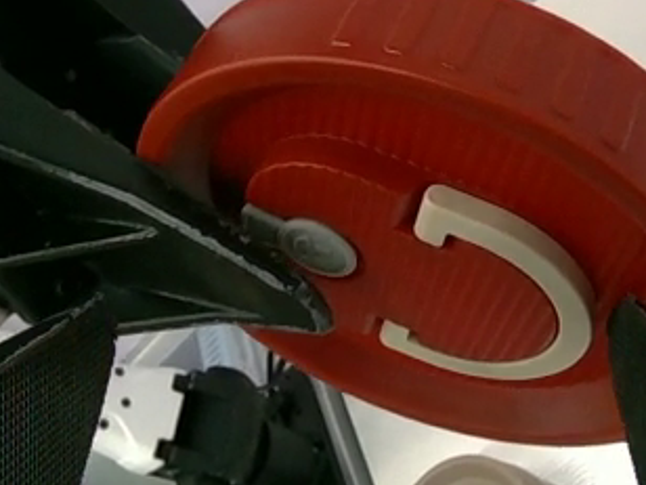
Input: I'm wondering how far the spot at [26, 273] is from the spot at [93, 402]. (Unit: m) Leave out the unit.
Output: 0.055
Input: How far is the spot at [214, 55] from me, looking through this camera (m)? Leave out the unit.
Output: 0.128
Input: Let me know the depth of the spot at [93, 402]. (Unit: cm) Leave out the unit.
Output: 14.2
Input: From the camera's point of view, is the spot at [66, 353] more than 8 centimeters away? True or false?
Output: true
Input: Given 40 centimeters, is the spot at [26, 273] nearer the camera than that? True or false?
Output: true
